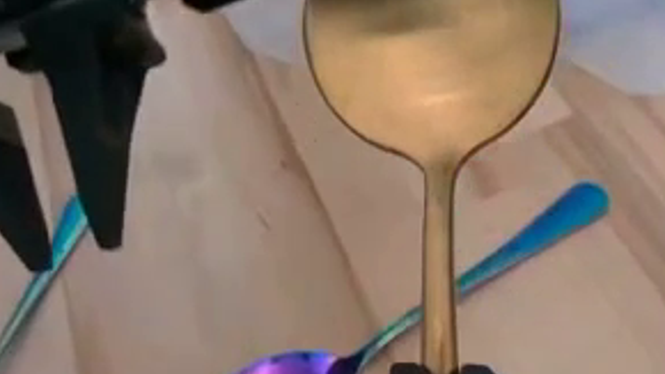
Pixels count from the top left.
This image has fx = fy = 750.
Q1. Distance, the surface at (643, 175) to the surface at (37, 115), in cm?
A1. Around 36.4 centimeters, point to point.

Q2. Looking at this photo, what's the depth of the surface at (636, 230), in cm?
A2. That's 33.1 centimeters.

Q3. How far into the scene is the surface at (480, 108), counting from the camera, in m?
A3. It's about 0.124 meters away.

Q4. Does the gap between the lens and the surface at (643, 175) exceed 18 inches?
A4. no

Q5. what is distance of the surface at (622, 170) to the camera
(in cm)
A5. 35.2 centimeters from the camera.

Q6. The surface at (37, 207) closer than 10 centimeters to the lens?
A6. no

